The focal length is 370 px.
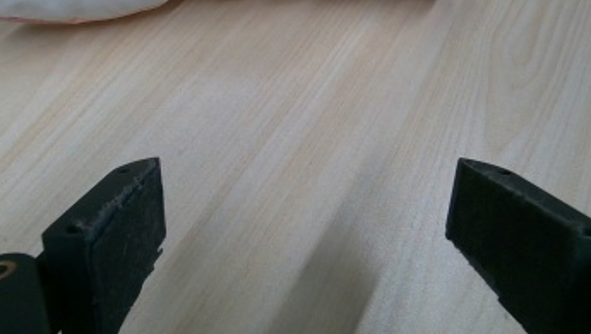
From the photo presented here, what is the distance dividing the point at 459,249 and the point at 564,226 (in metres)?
0.030

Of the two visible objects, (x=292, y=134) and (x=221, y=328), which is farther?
(x=292, y=134)

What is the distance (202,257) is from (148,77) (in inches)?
2.82

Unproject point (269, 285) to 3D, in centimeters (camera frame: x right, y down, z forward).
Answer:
(-0.8, 3.7, 11.6)

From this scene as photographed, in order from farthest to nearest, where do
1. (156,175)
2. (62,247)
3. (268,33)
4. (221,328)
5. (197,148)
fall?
1. (268,33)
2. (197,148)
3. (221,328)
4. (156,175)
5. (62,247)

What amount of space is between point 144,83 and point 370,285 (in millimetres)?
108

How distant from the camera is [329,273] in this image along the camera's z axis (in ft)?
0.397

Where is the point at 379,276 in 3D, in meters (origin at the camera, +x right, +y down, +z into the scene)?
(0.027, 0.036, 0.123)

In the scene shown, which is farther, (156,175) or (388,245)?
(388,245)

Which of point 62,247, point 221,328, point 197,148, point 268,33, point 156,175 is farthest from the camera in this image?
point 268,33

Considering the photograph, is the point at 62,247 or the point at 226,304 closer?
the point at 62,247

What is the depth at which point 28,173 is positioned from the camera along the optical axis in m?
0.116

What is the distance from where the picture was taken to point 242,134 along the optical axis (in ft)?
0.442

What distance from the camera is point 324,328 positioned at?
114 millimetres

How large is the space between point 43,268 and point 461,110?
6.01 inches

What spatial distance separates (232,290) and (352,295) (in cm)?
3.8

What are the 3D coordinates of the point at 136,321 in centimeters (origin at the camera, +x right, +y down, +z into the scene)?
(-4.6, 4.5, 10.6)

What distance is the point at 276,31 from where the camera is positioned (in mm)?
157

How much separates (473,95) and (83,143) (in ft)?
0.510

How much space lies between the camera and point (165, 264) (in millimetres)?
113

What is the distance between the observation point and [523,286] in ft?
0.246

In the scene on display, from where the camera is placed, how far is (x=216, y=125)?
134 mm

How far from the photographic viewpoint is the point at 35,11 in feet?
0.373
